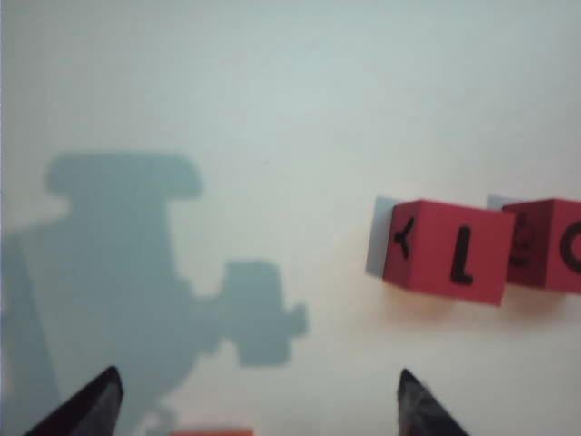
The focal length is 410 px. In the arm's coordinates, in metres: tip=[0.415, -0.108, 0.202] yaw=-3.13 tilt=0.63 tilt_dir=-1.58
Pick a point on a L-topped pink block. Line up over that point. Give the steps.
L-topped pink block: pixel (445, 252)
Spot straight below the gripper: (279, 312)
Offset right in the image ≈ 0.086 m
Offset up in the image ≈ 0.037 m
Image right, in the arm's axes = (cos(yaw), sin(yaw)) = (cos(-3.13), sin(-3.13)) = (-1.000, -0.012)
Image up, in the arm's axes = (-sin(yaw), cos(yaw)) = (0.012, -1.000)
Move = offset right × image right + offset up × image up = 0.086 × (-1.000, -0.012) + 0.037 × (0.012, -1.000) = (-0.086, -0.038) m
Target = tip + move = (0.415, -0.108) + (-0.086, -0.038) = (0.329, -0.146) m
Length of the move = √((-0.086)² + (-0.038)²) = 0.094 m
Lined up to begin with (within 0.02 m)? 0.094 ≥ 0.02, so no
